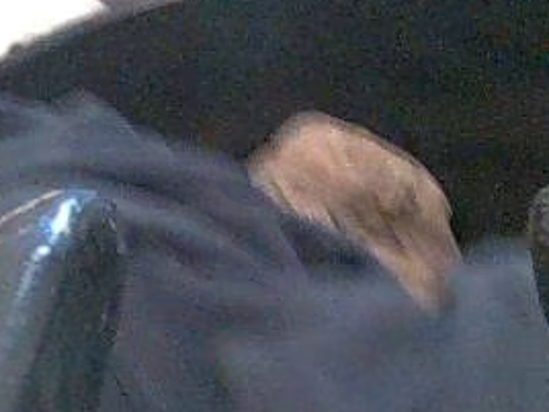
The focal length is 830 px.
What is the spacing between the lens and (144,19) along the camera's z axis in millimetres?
389

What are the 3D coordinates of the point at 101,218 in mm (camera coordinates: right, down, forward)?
(-20, 1, 92)

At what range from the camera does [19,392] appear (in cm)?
6.0

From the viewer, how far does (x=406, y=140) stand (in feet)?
1.382

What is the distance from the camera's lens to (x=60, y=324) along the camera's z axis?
7.1 cm

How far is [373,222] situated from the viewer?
15.60 inches

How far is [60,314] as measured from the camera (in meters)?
0.071

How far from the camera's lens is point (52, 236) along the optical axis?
3.11 inches

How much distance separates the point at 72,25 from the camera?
0.373m

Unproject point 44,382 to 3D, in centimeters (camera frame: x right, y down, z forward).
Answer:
(-1.9, 1.4, 6.5)

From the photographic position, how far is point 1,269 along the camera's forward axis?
0.072 m
